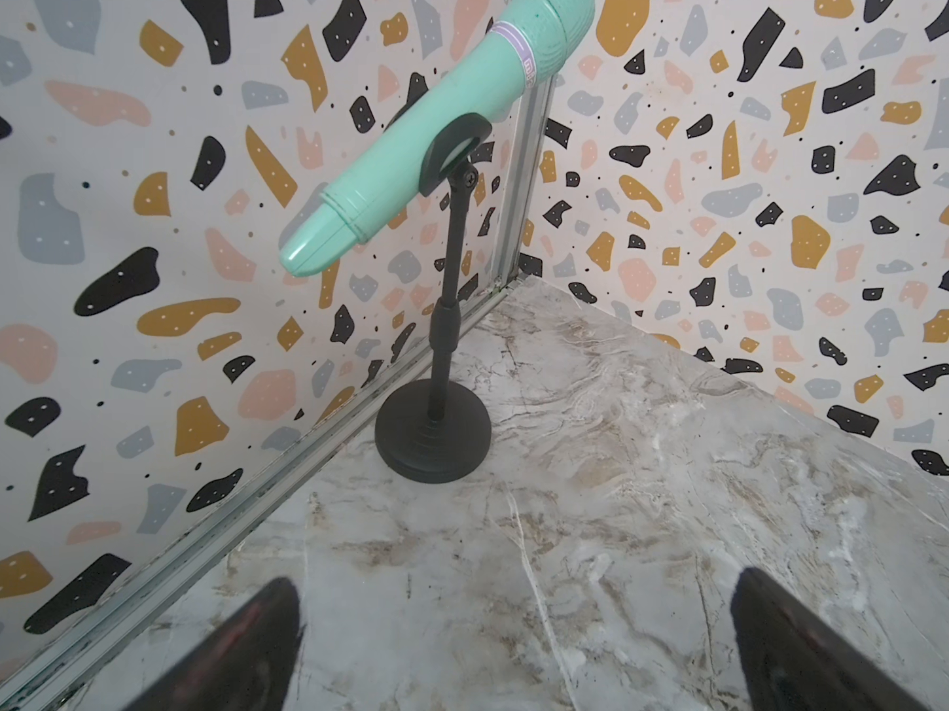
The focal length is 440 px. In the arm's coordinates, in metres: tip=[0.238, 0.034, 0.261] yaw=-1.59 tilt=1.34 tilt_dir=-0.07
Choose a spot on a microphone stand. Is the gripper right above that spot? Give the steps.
Microphone stand: at (434, 428)
Where the gripper would land: below the picture
Error right in the picture ~ -0.028 m
Error up in the picture ~ 0.232 m
Picture right, in the arm's axes = (cos(yaw), sin(yaw)) = (cos(-1.59), sin(-1.59)) = (-0.019, -1.000)
Picture up, in the arm's axes = (-sin(yaw), cos(yaw)) = (1.000, -0.019)
Move = error right * picture right + error up * picture up = -0.028 * (-0.019, -1.000) + 0.232 * (1.000, -0.019) = (0.233, 0.024) m
New position = tip + move = (0.238, 0.034) + (0.233, 0.024) = (0.471, 0.058) m
Distance to move = sqrt(0.233**2 + 0.024**2) = 0.234 m
Lined up (within 0.02 m)? 0.234 >= 0.02, so no
